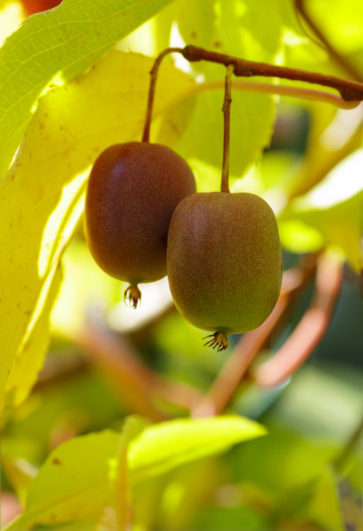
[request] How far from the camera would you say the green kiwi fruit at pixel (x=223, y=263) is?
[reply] Estimated at 8.4 inches.
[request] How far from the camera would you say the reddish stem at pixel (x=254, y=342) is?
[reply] Estimated at 14.0 inches.
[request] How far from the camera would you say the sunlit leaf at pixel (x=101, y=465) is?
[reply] Estimated at 10.2 inches.
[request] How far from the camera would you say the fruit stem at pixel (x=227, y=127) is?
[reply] Estimated at 9.0 inches.
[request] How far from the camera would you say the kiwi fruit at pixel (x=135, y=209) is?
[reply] Estimated at 9.1 inches.
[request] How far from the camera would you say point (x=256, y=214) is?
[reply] Estimated at 8.6 inches.
